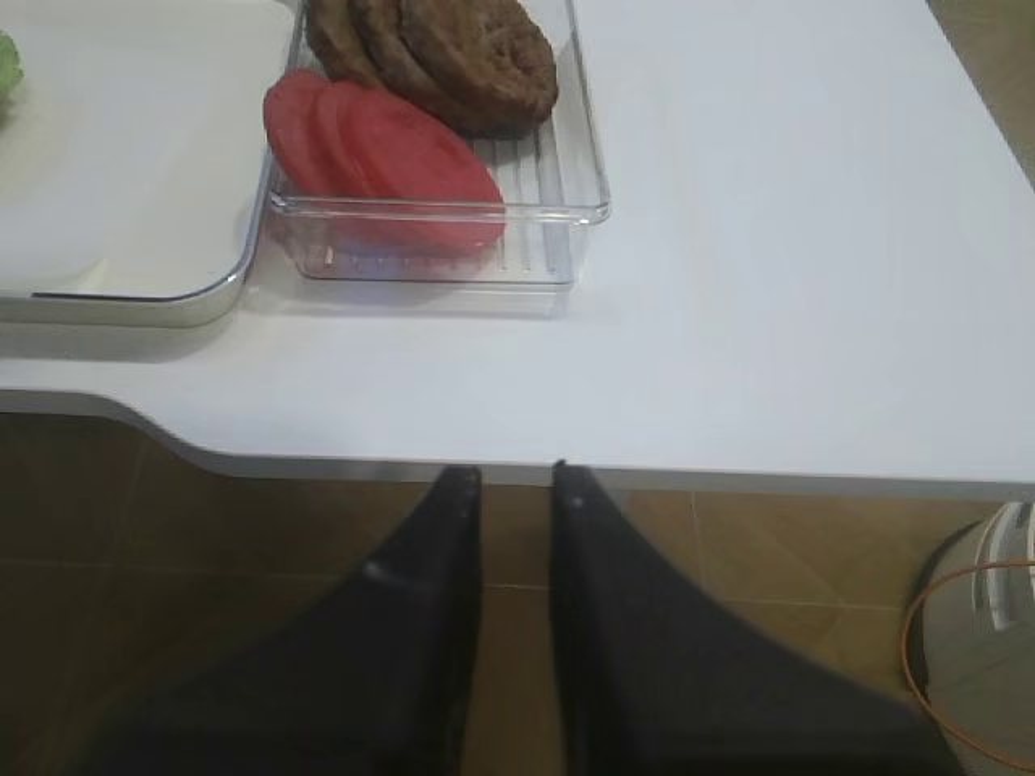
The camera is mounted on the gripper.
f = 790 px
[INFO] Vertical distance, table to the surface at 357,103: 2.1 inches
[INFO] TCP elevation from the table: 5.9 inches
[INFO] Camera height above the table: 10.4 inches
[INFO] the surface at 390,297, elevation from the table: 0.0 inches
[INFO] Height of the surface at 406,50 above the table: 2.0 inches
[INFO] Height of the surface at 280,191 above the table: 1.8 inches
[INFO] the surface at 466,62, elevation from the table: 2.0 inches
